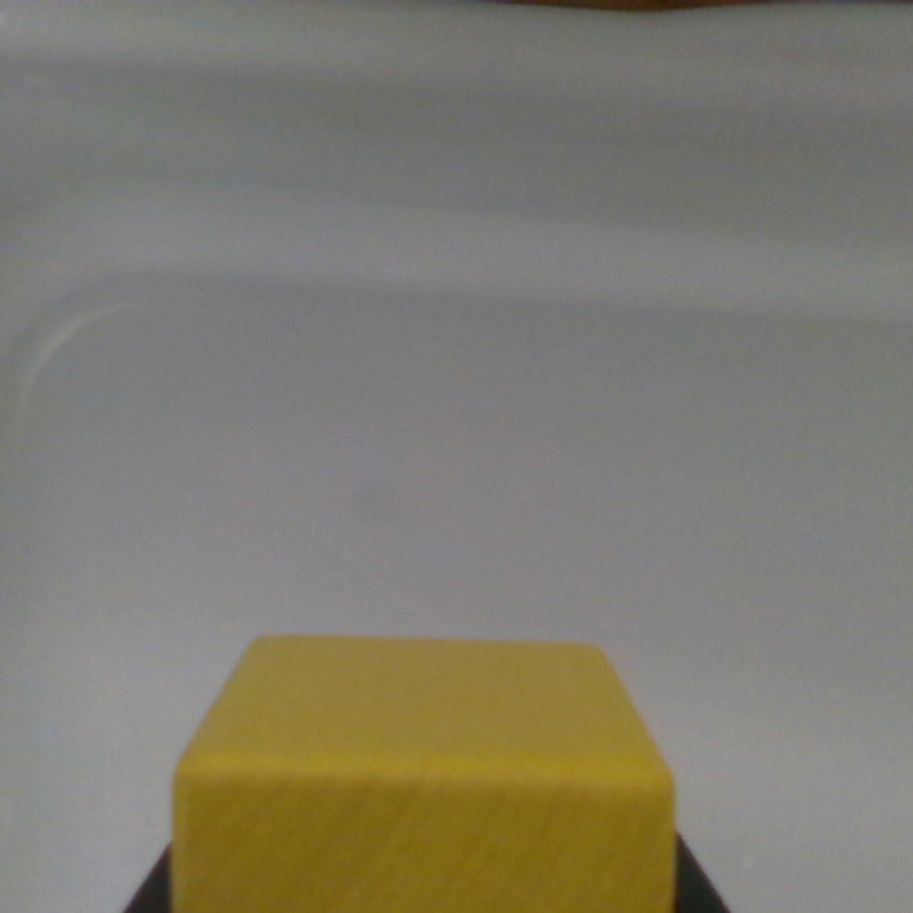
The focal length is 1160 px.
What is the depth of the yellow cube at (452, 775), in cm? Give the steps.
Actual span ≈ 4.2 cm
Edge pixels: (175, 775), (670, 775)
Span in the image = 670 − 175 = 495 px
Depth = focal length × actual span / span in the image = 1160 × 4.2 / 495 = 9.8 cm
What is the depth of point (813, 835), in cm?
36.8
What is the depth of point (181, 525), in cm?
35.8
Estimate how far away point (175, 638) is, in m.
0.362
